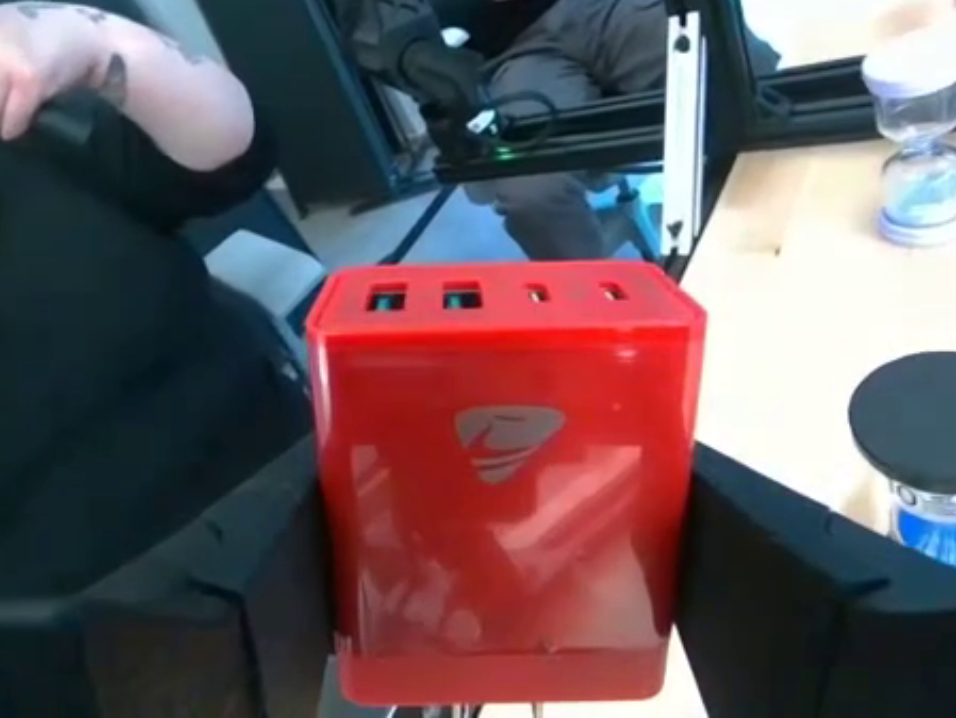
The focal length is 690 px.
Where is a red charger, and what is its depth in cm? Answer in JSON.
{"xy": [507, 369], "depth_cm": 7.9}
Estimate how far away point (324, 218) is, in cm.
280.7
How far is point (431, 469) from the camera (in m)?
0.083
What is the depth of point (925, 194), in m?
0.355
